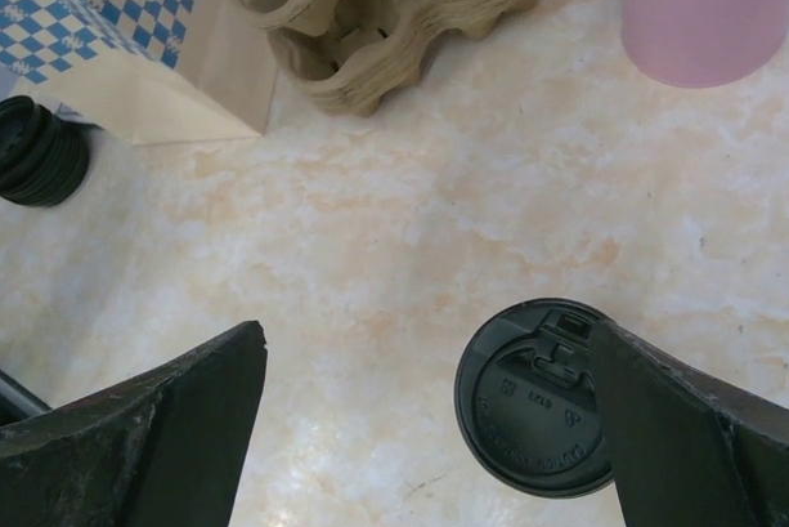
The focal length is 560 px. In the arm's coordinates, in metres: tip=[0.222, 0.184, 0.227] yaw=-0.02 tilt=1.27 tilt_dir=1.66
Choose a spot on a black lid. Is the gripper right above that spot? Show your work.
Black lid: pixel (527, 406)
Spot straight below the gripper: (514, 392)
Gap right in the picture ≈ 0.005 m
Gap up in the picture ≈ -0.006 m
Picture right, in the arm's axes = (cos(yaw), sin(yaw)) = (cos(-0.02), sin(-0.02)) = (1.000, -0.020)
Picture up, in the arm's axes = (-sin(yaw), cos(yaw)) = (0.020, 1.000)
Move = gap right × picture right + gap up × picture up = 0.005 × (1.000, -0.020) + (-0.006) × (0.020, 1.000) = (0.005, -0.006) m
New position = tip + move = (0.222, 0.184) + (0.005, -0.006) = (0.227, 0.178) m
Length of the move = √(0.005² + (-0.006)²) = 0.008 m
Lined up (within 0.02 m)? 0.008 < 0.02, so yes
